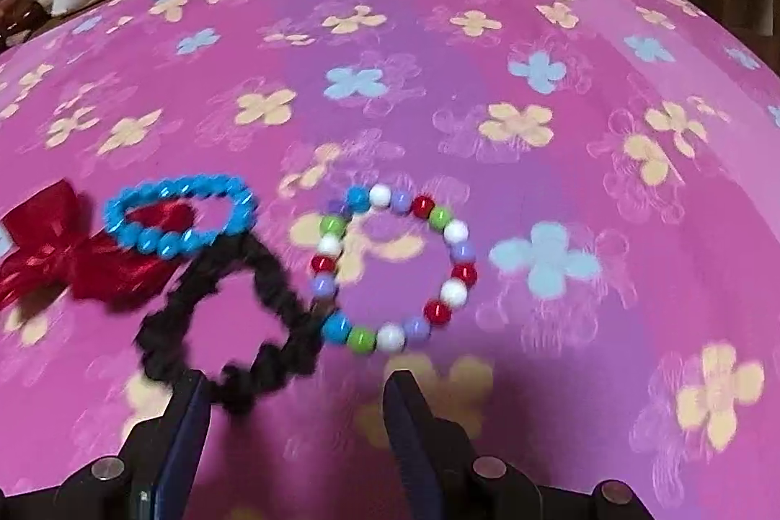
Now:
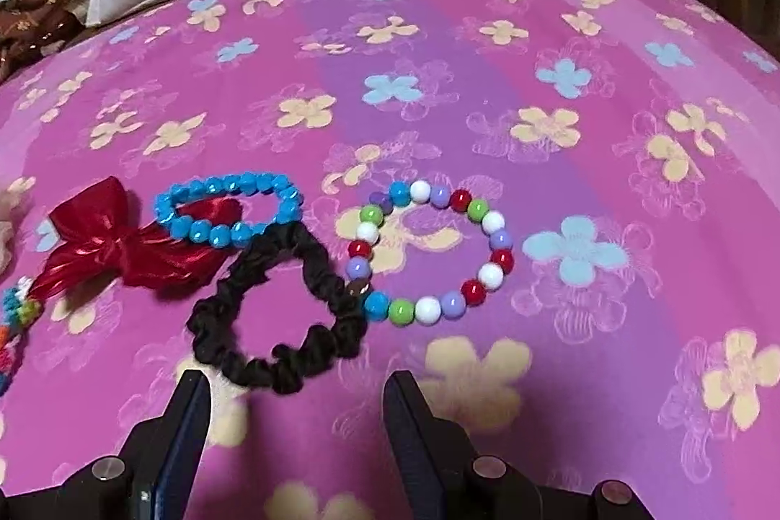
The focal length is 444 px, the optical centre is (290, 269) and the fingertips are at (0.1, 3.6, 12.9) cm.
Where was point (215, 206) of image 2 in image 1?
[167, 211]
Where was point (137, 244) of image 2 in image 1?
[87, 252]
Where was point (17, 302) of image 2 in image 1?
out of view
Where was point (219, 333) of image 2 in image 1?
[168, 349]
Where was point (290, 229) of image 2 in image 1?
[241, 238]
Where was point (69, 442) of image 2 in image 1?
[26, 458]
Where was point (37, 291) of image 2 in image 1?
out of view
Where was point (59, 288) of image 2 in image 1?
[12, 298]
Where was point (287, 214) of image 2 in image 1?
[239, 220]
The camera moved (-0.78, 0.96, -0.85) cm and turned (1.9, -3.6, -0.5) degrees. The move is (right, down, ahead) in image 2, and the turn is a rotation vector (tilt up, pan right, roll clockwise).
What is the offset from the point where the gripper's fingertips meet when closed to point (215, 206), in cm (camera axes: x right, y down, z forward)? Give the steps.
Same point in image 1: (167, 211)
Lens distortion: small
With the camera's turn undone = (167, 211) rotated by (-1.9, 3.6, 0.5) degrees = (197, 226)
Disparity in y = 226 - 206 = 20 px
Pixels from centre = 226 - 269 = -43 px
Depth = (focal length · move down - pixels from centre · move ahead) / disparity = (444 · 0.96 - (-43) · (-0.85)) / 20 = (426.24 - 36.55) / 20 = 389.69 / 20 = 19.5 cm
Right of the camera = (x - centre x) · depth / focal length = (215 - 290) · 19.5 / 444 = -3.3 cm
Down from the camera = (y - centre y) · depth / focal length = (206 - 269) · 19.5 / 444 = -2.8 cm
Offset = (right, down, depth) - fingertips = (-3.3, -2.8, 19.5) - (0.1, 3.6, 12.9) = (-3.4, -6.4, 6.6) cm
Between the fingers? no
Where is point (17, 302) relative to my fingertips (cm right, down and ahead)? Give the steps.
Same point in image 1: out of view, so can't triangulate
Depth by eye ≈ 20.2 cm
Right of the camera ≈ -14.4 cm
Down from the camera ≈ 1.7 cm
Offset = (right, down, depth) - fingertips = (-14.4, 1.7, 20.2) - (0.1, 3.6, 12.9) = (-14.5, -1.9, 7.3) cm
Between the fingers? no
